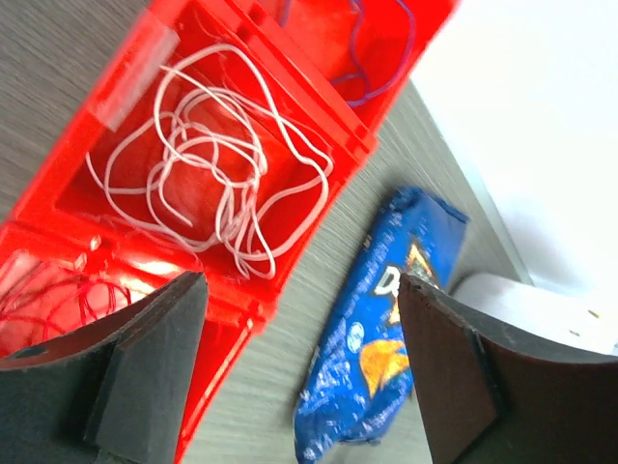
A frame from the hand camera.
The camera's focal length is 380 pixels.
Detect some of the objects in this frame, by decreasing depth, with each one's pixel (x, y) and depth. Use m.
1. white plastic object: [569, 321]; 0.416 m
2. blue snack bag: [359, 377]; 0.404 m
3. red plastic bin: [387, 37]; 0.304 m
4. purple string: [390, 83]; 0.285 m
5. white string: [237, 227]; 0.271 m
6. red string: [42, 291]; 0.219 m
7. red plastic bin: [63, 217]; 0.148 m

